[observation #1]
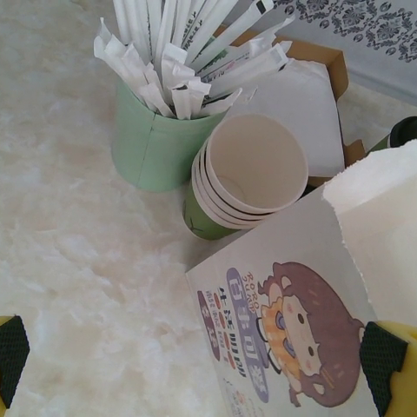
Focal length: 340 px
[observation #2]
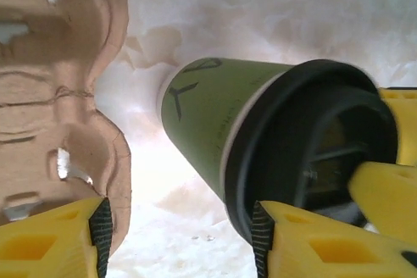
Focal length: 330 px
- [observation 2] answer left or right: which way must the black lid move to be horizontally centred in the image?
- Left
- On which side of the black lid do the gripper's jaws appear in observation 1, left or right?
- Left
